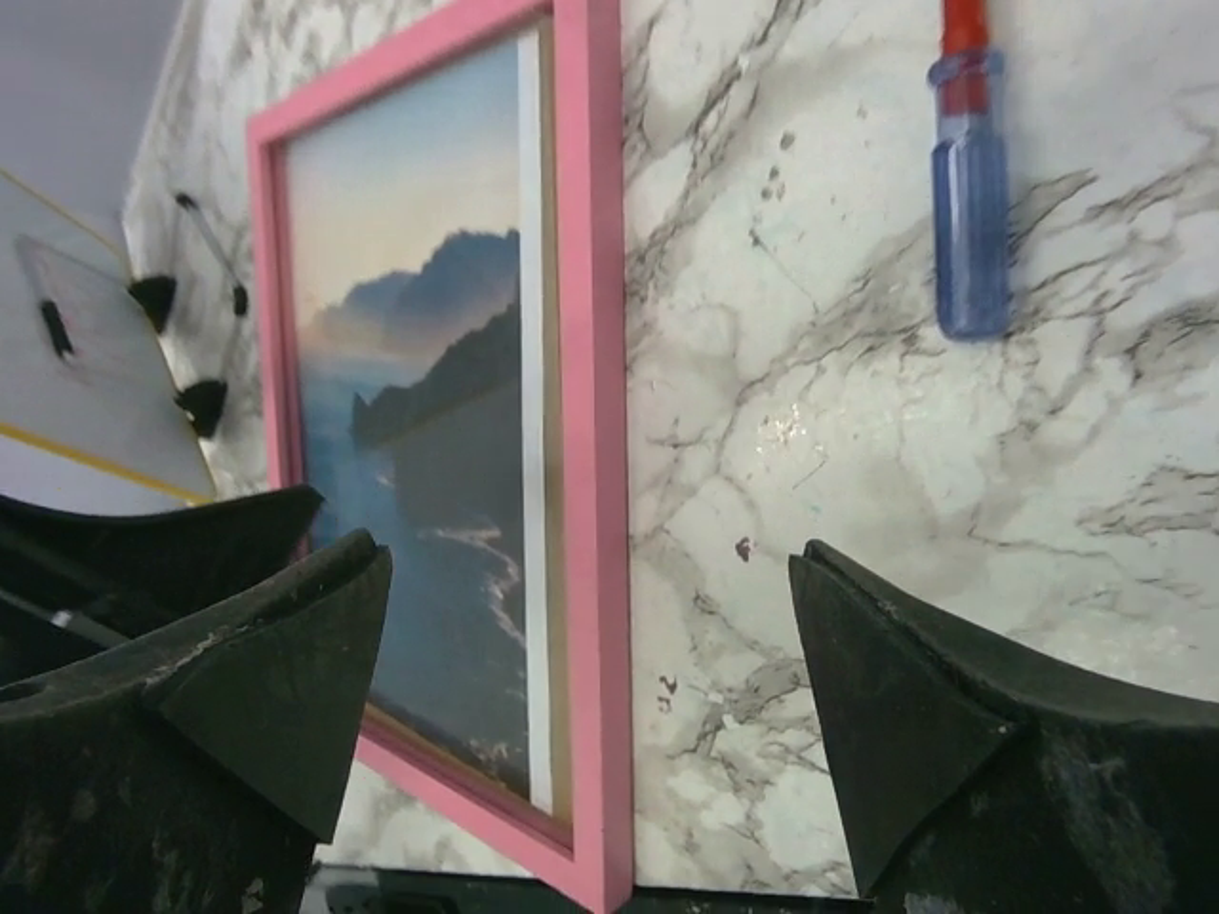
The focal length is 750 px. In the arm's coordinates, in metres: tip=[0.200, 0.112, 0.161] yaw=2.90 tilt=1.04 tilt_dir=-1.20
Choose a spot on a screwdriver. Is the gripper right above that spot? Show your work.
Screwdriver: at (966, 75)
Going straight down, the gripper lands at: (903, 489)
Gap right in the image ≈ 0.025 m
Gap up in the image ≈ 0.124 m
Image right, in the arm's axes = (cos(yaw), sin(yaw)) = (cos(2.90), sin(2.90)) = (-0.971, 0.239)
Image up, in the arm's axes = (-sin(yaw), cos(yaw)) = (-0.239, -0.971)
Move = gap right × image right + gap up × image up = 0.025 × (-0.971, 0.239) + 0.124 × (-0.239, -0.971) = (-0.054, -0.114) m
Goal = tip + move = (0.200, 0.112) + (-0.054, -0.114) = (0.146, -0.002) m
Length of the move = √((-0.054)² + (-0.114)²) = 0.126 m
Lined up (within 0.02 m)? 0.126 ≥ 0.02, so no
